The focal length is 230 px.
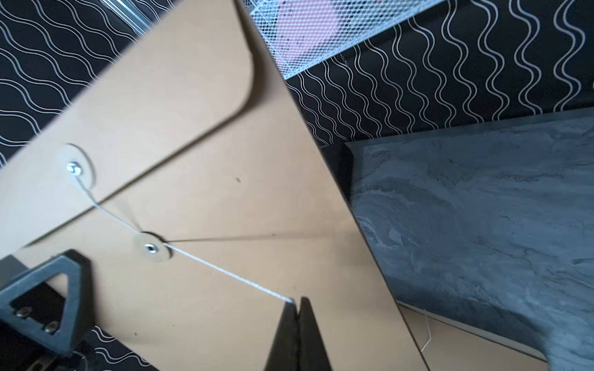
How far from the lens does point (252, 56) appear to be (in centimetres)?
8.1

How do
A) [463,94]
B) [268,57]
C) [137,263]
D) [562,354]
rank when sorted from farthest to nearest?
[463,94], [562,354], [137,263], [268,57]

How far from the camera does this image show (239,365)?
0.638 ft

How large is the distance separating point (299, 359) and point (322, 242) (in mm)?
52

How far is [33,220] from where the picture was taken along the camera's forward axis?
0.146 meters

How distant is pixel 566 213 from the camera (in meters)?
0.317

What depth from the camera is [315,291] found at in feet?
0.412

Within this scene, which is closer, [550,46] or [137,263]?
[137,263]

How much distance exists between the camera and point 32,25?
49.4 cm

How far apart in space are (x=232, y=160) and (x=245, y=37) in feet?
0.148

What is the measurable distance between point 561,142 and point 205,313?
21.04 inches

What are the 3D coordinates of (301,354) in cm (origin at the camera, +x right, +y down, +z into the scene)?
(0.1, 4.5, 6.7)

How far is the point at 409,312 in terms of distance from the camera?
379mm

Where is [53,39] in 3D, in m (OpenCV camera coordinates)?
(-0.543, -0.304, 0.516)

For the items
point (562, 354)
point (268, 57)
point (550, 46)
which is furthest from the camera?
point (550, 46)

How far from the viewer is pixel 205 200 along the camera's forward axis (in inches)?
4.68

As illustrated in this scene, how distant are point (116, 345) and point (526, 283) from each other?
848 mm

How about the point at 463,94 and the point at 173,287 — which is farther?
the point at 463,94

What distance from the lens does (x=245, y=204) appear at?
0.370ft

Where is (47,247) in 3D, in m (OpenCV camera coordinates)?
(-0.170, 0.040, 0.161)

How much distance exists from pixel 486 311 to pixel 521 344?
0.142 feet

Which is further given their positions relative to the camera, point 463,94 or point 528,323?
point 463,94

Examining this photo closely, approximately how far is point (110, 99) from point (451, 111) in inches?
22.47
